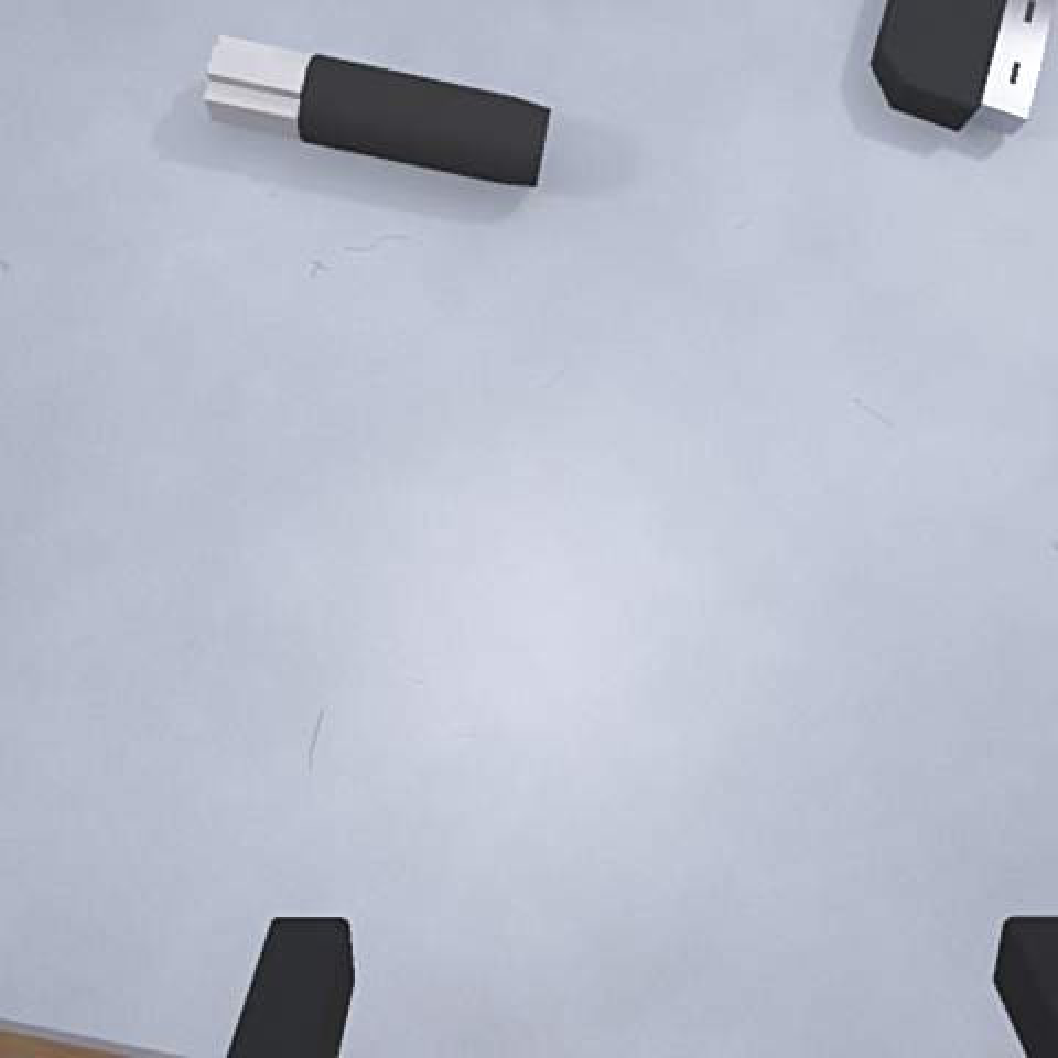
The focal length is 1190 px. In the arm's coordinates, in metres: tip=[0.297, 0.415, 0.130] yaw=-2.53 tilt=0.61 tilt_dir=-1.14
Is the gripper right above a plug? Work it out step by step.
Plug: at (378, 111)
Spot straight below the gripper: (576, 880)
Error right in the picture ~ -0.033 m
Error up in the picture ~ 0.120 m
Picture right, in the arm's axes = (cos(yaw), sin(yaw)) = (cos(-2.53), sin(-2.53)) = (-0.819, -0.574)
Picture up, in the arm's axes = (-sin(yaw), cos(yaw)) = (0.574, -0.819)
Move = error right * picture right + error up * picture up = -0.033 * (-0.819, -0.574) + 0.120 * (0.574, -0.819) = (0.096, -0.079) m
New position = tip + move = (0.297, 0.415) + (0.096, -0.079) = (0.393, 0.336) m
Length of the move = sqrt(0.096**2 + (-0.079)**2) = 0.124 m
Lined up (within 0.02 m)? 0.124 >= 0.02, so no
